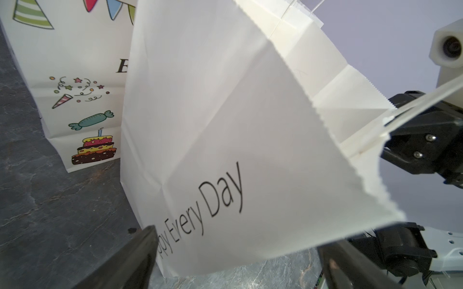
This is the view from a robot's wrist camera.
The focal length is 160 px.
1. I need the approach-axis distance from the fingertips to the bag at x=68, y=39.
6.9 centimetres
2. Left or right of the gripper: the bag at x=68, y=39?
left
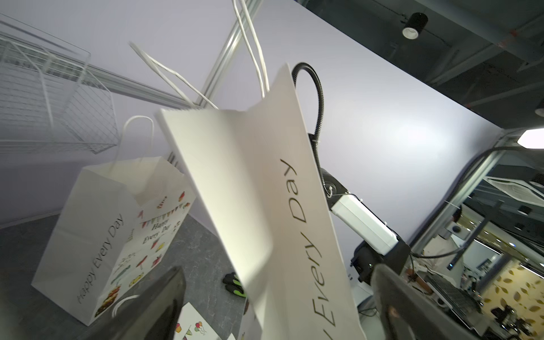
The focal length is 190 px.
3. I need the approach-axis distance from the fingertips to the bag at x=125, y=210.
21.9 centimetres
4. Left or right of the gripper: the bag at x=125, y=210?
left
